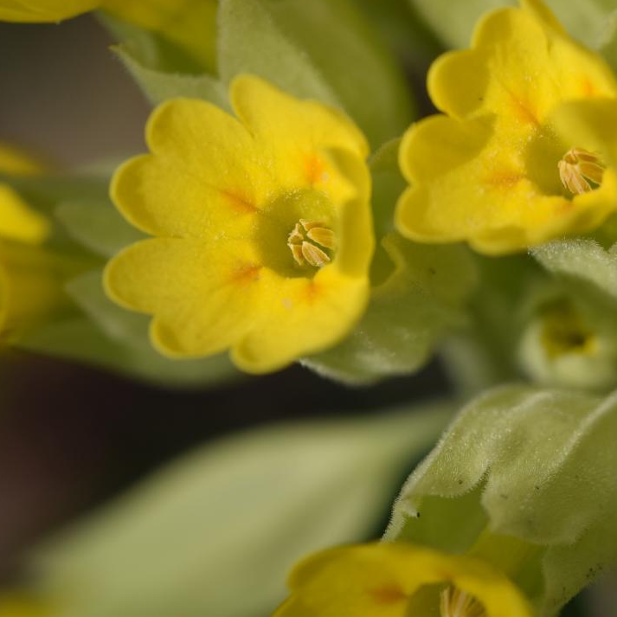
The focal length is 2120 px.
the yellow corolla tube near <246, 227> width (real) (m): 0.01
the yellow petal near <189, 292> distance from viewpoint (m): 0.09
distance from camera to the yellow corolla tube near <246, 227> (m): 0.09
